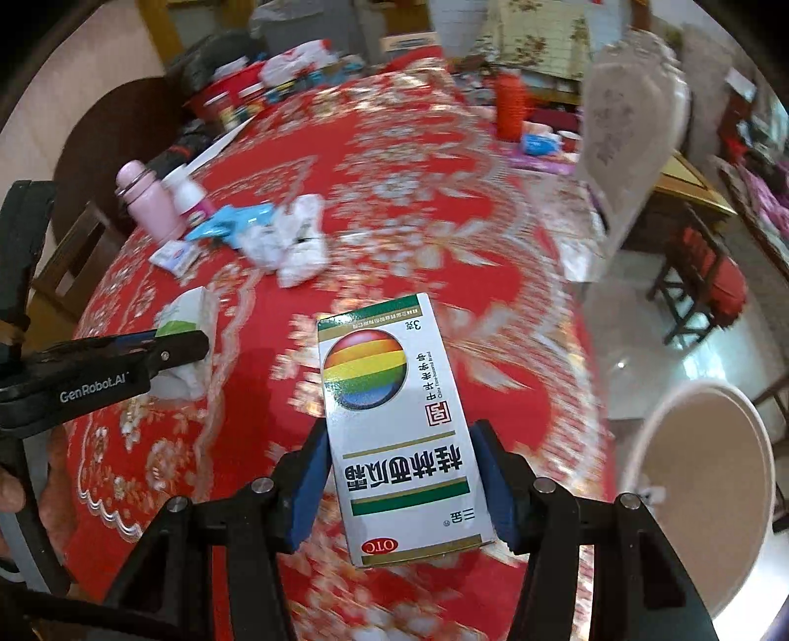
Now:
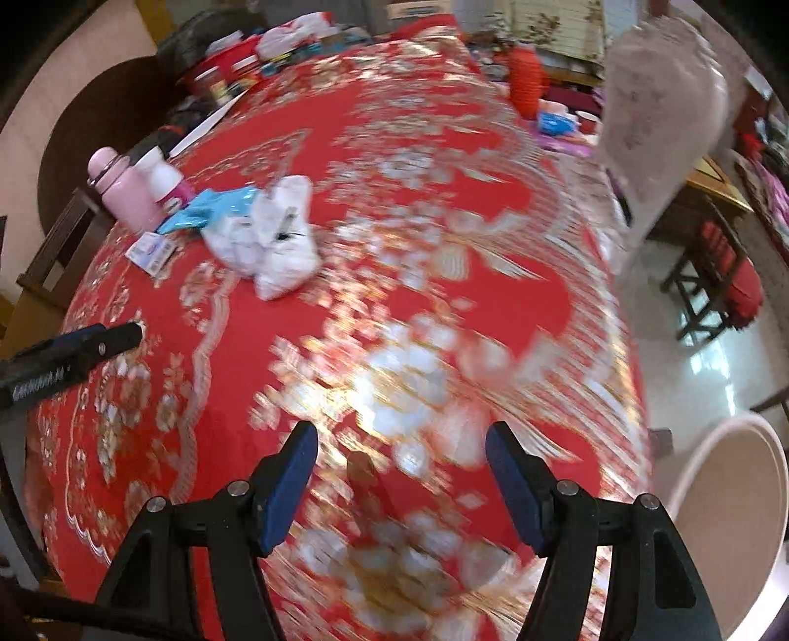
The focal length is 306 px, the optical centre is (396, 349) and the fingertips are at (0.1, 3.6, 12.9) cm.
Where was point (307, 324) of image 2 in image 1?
[319, 304]
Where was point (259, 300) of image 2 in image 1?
[280, 288]
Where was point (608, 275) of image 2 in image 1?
[557, 262]
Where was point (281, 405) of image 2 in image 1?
[299, 361]
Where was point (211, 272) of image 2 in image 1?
[236, 271]
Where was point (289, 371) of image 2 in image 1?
[306, 337]
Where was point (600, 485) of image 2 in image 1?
[550, 410]
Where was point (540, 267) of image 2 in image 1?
[498, 257]
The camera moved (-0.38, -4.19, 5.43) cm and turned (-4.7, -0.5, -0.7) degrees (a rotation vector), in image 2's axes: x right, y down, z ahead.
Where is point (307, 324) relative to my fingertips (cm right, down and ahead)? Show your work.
Same point in image 1: (319, 304)
Lens distortion: small
With the camera's turn undone = (319, 304) rotated by (4.7, 0.5, 0.7) degrees = (321, 277)
Disparity in y = 277 - 324 = -47 px
Pixels from centre = 277 - 349 = -72 px
Depth = (focal length * move down - pixels from centre * move ahead) / disparity = (306 * (-4.19) - (-72) * 5.43) / (-47) = (-1282.14 - (-390.96)) / (-47) = -891.18 / (-47) = 19.0 cm
Right of the camera: about -5.7 cm
Down from the camera: about -1.6 cm
Offset = (right, down, depth) - fingertips = (-5.7, -1.6, 19.0) - (0.1, 3.6, 12.9) = (-5.8, -5.2, 6.1) cm
Would closing now pinch that exact spot? no
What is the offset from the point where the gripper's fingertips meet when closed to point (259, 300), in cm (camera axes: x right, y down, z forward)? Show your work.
Same point in image 1: (280, 288)
Lens distortion: small
With the camera's turn undone = (280, 288) rotated by (4.7, 0.5, 0.7) degrees = (282, 260)
Disparity in y = 260 - 300 = -40 px
Pixels from centre = 260 - 349 = -89 px
Depth = (focal length * move down - pixels from centre * move ahead) / disparity = (306 * (-4.19) - (-89) * 5.43) / (-40) = (-1282.14 - (-483.27)) / (-40) = -798.87 / (-40) = 20.0 cm
Right of the camera: about -9.7 cm
Down from the camera: about -3.5 cm
Offset = (right, down, depth) - fingertips = (-9.7, -3.5, 20.0) - (0.1, 3.6, 12.9) = (-9.8, -7.1, 7.1) cm
Would closing now pinch that exact spot? no
